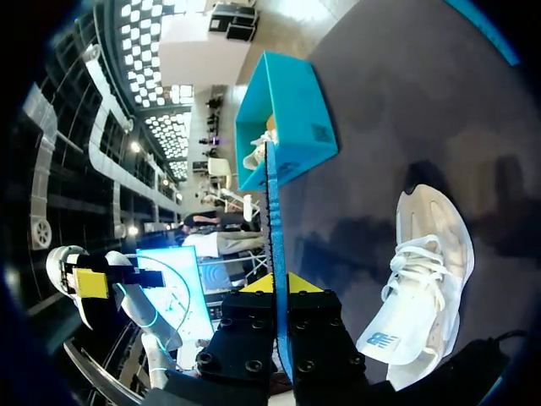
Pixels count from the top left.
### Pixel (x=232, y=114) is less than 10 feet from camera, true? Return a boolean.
false

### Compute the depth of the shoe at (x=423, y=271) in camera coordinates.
0.4 feet

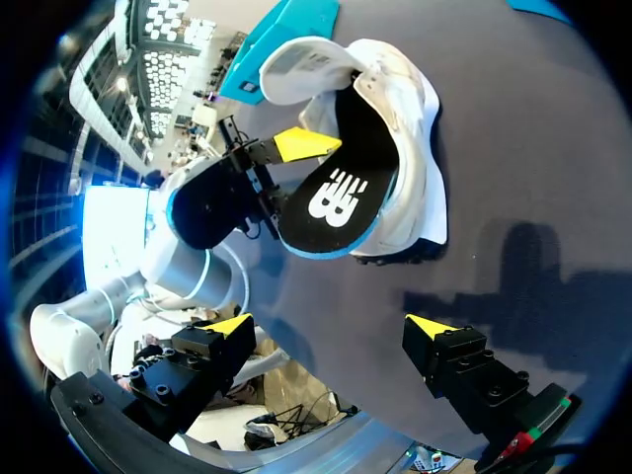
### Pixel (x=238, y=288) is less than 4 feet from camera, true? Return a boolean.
true

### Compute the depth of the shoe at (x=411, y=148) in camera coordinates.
0.4 feet

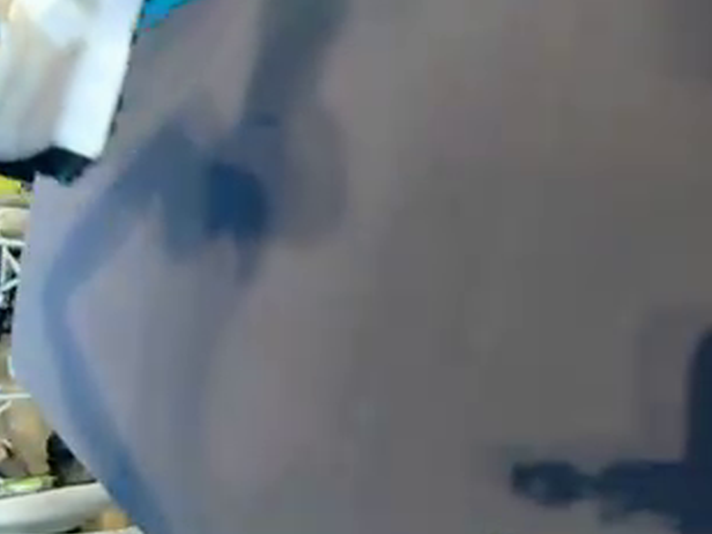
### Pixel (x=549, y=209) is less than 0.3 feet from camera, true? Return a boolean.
false

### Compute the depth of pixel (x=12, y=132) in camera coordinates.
0.8 feet

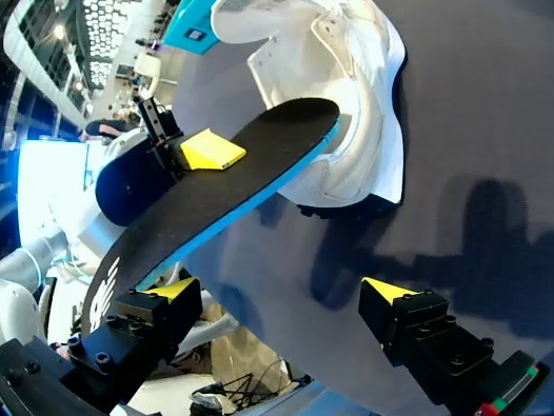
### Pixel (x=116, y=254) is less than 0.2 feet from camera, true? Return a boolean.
false

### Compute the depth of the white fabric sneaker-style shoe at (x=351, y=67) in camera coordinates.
0.4 feet

